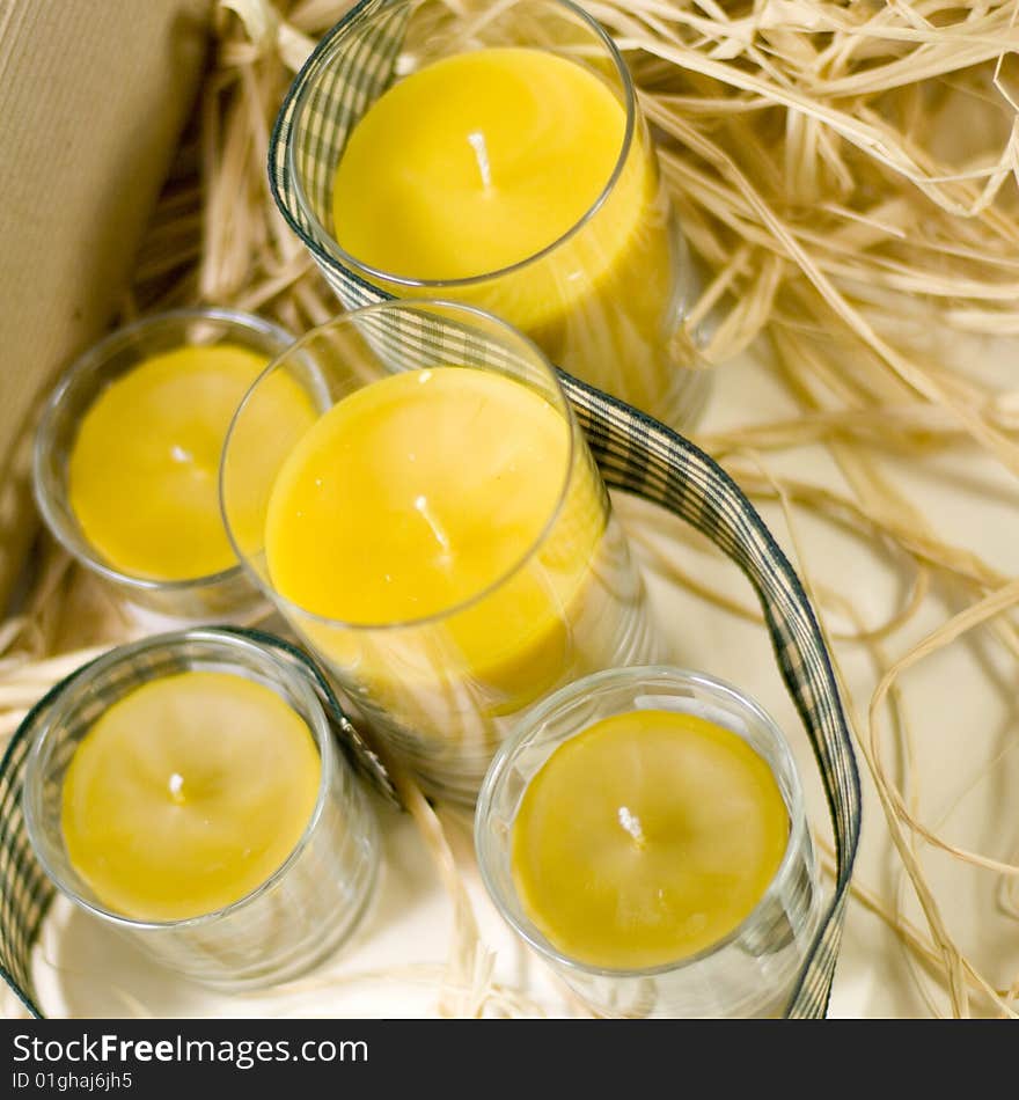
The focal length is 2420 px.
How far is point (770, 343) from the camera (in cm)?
54.3
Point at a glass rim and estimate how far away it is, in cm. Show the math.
Position in the image: (507, 572)
Opposite edges: (271, 600), (528, 339)
Apparent size = √((528 - 271)² + (600 - 339)²) = 366 px
True size ≈ 6.8 cm
Depth = focal length × true size / apparent size = 2420 × 6.8 / 366 = 45.0 cm
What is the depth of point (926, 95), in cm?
53.6
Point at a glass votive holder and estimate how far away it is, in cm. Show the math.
Position in the image: (496, 614)
Opposite edges: (371, 308), (471, 801)
Apparent size = √((471 - 371)² + (801 - 308)²) = 503 px
True size ≈ 9.7 cm
Depth = focal length × true size / apparent size = 2420 × 9.7 / 503 = 46.7 cm
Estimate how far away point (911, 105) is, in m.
0.530
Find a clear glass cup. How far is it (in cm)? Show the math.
Position in the image: (429, 652)
Opposite edges: (380, 305), (474, 798)
Apparent size = √((474 - 380)² + (798 - 305)²) = 502 px
True size ≈ 9.6 cm
Depth = focal length × true size / apparent size = 2420 × 9.6 / 502 = 46.3 cm
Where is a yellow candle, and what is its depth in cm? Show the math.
Position in the image: (518, 202)
Opposite edges: (386, 94), (674, 368)
Apparent size = √((674 - 386)² + (368 - 94)²) = 398 px
True size ≈ 8.3 cm
Depth = focal length × true size / apparent size = 2420 × 8.3 / 398 = 50.5 cm
